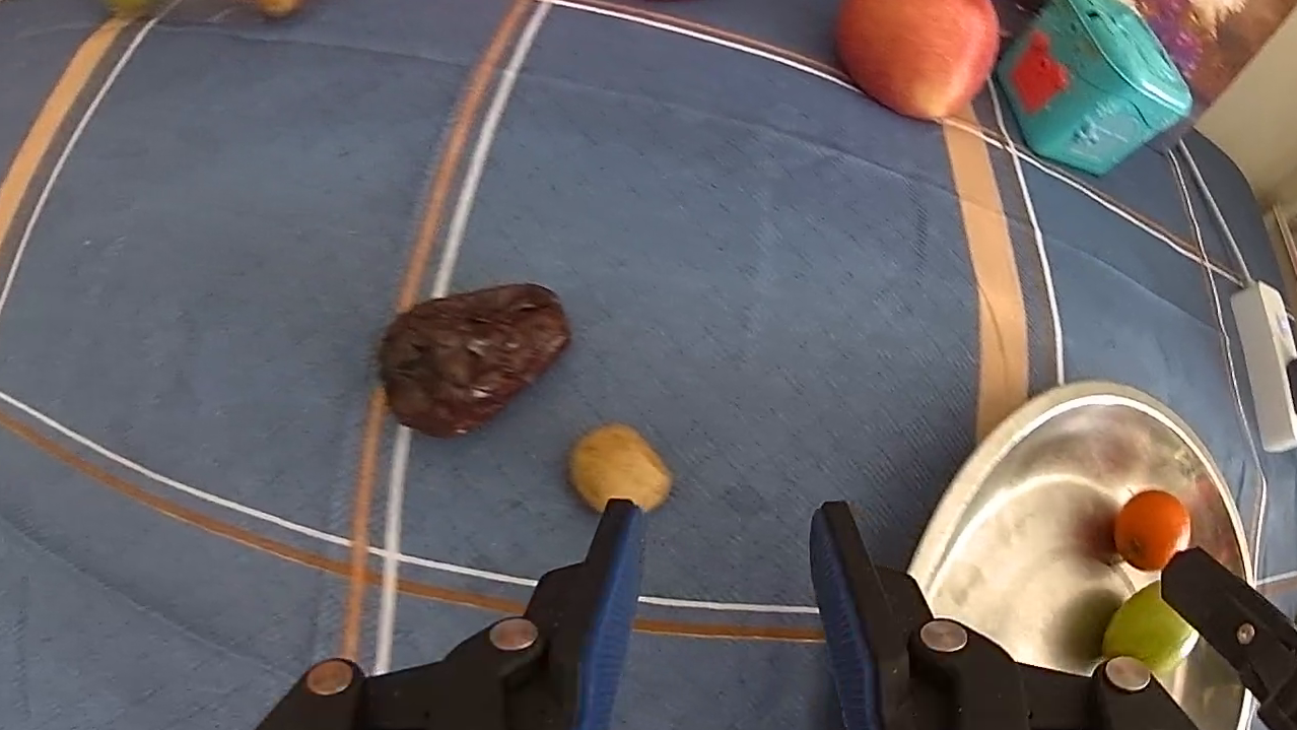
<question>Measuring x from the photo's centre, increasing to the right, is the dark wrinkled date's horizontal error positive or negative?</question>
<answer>negative</answer>
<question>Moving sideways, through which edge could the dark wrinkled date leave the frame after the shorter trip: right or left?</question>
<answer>left</answer>
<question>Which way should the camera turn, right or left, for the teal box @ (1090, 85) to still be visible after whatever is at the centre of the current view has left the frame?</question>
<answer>right</answer>
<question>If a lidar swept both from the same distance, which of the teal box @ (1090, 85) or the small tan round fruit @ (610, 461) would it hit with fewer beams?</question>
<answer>the small tan round fruit</answer>
